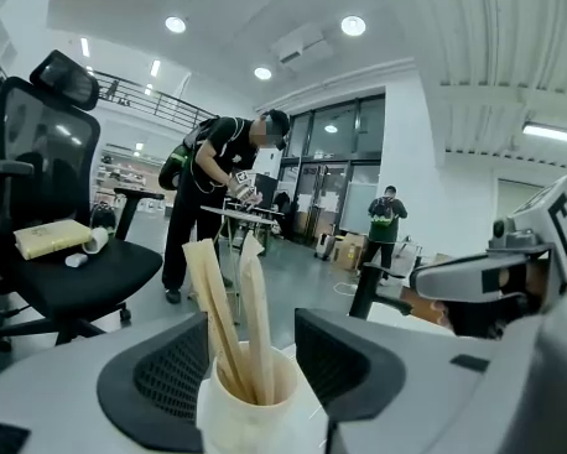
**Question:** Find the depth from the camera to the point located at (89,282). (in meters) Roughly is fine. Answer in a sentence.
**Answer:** Its depth is about 0.3 metres.

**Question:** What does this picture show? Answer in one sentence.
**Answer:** A gripper's wide-angle view shows a white cup holding pale wooden sticks between two dark jaws, with two people standing in a bright indoor workspace behind it.

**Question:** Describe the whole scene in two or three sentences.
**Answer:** In the foreground, two dark gripper jaws sit on either side of a white cup with pale wooden sticks in it. Behind them is a bright, high-ceilinged room where one person in dark clothes leans over a small stand and another stands farther back near some cardboard boxes. A black office chair with a yellow package on its seat is on the left, and a railing runs along an upper level.

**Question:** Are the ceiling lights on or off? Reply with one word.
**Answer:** On

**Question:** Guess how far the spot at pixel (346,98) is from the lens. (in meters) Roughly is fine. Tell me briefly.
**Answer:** About 4.5 metres from the camera.

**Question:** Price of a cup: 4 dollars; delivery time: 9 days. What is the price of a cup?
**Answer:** The price of a cup is 4 dollars.

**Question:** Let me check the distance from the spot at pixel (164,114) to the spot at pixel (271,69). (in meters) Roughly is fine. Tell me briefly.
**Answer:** About 3.5 metres apart.

